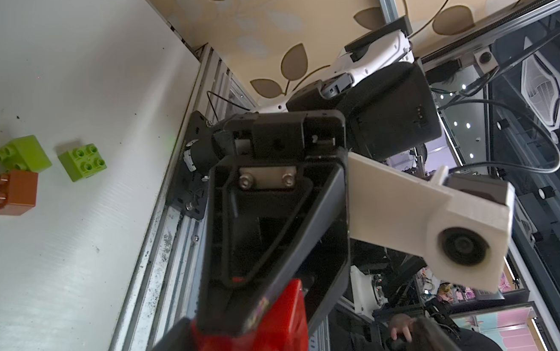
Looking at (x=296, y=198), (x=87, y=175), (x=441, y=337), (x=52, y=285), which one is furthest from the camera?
(x=87, y=175)

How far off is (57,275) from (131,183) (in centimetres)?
13.4

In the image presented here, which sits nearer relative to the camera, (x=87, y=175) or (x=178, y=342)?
(x=178, y=342)

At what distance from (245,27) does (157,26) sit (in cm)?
19.5

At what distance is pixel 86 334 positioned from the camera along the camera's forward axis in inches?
12.44

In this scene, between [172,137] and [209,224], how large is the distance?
0.426 metres

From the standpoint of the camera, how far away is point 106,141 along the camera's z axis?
1.307ft

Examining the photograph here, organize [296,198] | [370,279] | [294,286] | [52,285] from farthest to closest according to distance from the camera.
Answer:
1. [370,279]
2. [52,285]
3. [296,198]
4. [294,286]

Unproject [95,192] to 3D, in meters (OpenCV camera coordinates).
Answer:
(-0.220, 0.018, 0.367)

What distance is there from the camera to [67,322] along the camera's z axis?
0.306m

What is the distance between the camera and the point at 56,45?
0.380 meters

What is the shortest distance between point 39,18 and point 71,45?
0.038 m

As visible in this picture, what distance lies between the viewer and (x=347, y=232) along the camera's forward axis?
14.8 cm

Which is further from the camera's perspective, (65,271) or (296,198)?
(65,271)

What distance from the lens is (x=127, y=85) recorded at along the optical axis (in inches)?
17.86

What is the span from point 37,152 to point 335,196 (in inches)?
12.26

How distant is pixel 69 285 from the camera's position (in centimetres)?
31.7

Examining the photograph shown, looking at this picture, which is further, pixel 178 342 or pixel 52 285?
pixel 52 285

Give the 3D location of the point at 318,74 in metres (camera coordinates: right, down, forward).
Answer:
(0.107, -0.251, 0.746)

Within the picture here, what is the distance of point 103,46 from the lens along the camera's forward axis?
17.31 inches

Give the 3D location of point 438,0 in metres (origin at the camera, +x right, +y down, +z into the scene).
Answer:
(0.351, -0.360, 0.589)

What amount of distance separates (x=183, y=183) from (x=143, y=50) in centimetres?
22.4

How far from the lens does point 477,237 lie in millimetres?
120
